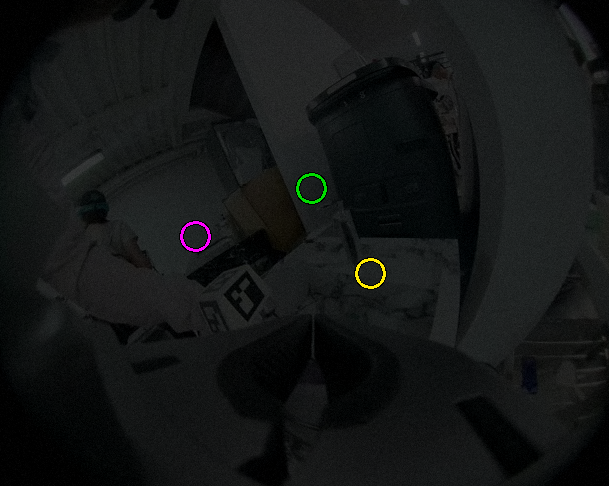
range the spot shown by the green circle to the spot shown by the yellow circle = 2.1ft
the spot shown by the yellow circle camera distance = 1.1ft
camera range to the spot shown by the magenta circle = 8.9ft
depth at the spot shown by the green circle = 2.7ft
